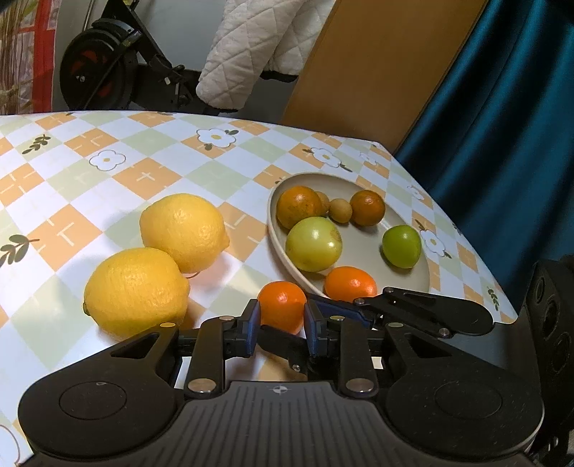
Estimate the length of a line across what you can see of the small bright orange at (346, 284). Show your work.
Real size ~ 4.3 cm
Opposite edges: (324, 284), (376, 284)
Size in pixels = 376 - 324 = 52 px
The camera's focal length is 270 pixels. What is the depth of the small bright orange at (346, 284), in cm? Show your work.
Distance from the camera = focal length * real size / size in pixels = 270 * 4.3 / 52 = 22.3 cm
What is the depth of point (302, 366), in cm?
14.2
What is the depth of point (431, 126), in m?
0.561
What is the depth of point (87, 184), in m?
0.214
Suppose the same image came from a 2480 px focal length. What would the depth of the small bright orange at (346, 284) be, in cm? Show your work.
Distance from the camera = focal length * real size / size in pixels = 2480 * 4.3 / 52 = 205.1 cm
